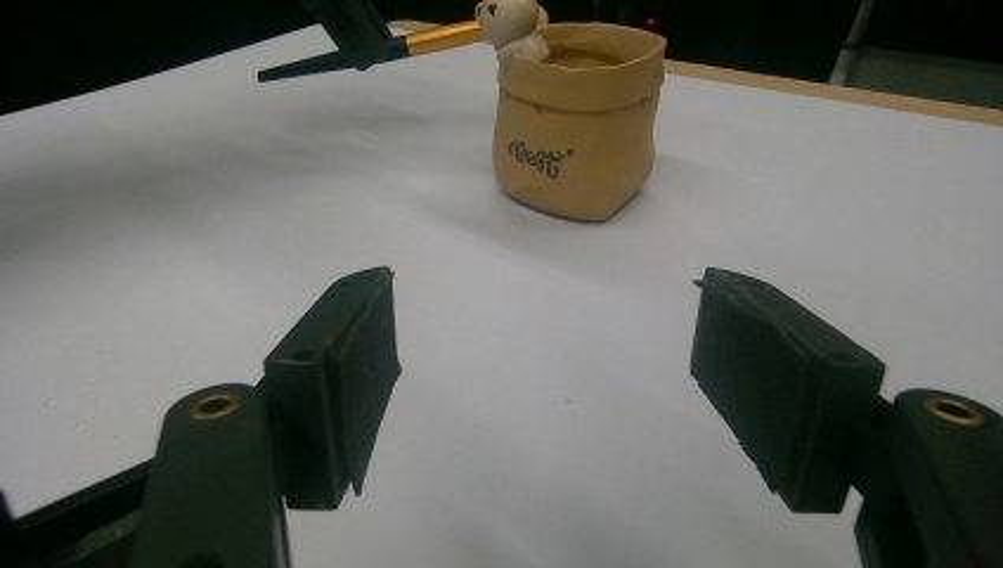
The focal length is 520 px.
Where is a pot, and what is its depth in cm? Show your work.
Location: (576, 131)
Endpoints: (497, 115), (651, 127)
Span in the image = √((651 − 497)² + (127 − 115)²) = 154 px
Real span ≈ 7.4 cm
Depth = focal length × real span / span in the image = 520 × 7.4 / 154 = 25.0 cm
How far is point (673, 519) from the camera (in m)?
0.144
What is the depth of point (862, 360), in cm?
6.9
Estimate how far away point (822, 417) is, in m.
0.070
